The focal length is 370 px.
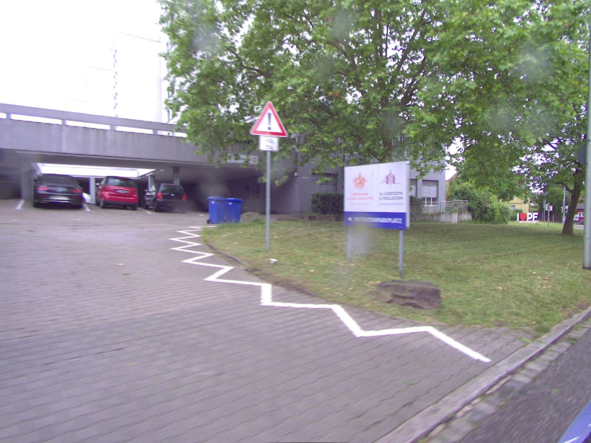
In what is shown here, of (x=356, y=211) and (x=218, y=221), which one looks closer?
(x=356, y=211)

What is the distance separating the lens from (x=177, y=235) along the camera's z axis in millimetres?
10523

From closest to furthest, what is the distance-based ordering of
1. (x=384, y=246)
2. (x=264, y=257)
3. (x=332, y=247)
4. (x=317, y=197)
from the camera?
1. (x=264, y=257)
2. (x=332, y=247)
3. (x=384, y=246)
4. (x=317, y=197)

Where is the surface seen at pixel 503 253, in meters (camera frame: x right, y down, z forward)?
(6.21, 0.92, 10.71)

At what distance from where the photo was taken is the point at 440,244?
445 inches

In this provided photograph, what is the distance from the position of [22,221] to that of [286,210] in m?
16.7

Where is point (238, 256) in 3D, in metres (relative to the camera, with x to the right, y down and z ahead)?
(-1.20, 0.71, 7.85)

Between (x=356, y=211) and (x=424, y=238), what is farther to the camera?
(x=424, y=238)

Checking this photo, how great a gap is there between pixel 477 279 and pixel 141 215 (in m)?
14.0

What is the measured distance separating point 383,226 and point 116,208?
14982 millimetres

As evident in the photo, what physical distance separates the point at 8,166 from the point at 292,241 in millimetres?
24238

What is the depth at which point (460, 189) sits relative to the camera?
35.8 meters

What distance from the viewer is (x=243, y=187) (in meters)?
32.2

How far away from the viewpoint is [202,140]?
47.8 ft

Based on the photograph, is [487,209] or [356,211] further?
[487,209]

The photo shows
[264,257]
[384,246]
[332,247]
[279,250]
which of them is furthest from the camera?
[384,246]

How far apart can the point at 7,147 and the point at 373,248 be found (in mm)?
16787

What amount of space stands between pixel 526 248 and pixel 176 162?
1768cm

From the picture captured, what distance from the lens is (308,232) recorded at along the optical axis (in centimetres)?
1170

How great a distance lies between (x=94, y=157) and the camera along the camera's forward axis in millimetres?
18968

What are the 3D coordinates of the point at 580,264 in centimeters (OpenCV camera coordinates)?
(749, 108, 936)

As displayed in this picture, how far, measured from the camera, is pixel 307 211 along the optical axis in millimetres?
21921

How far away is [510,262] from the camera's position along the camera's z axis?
895 centimetres
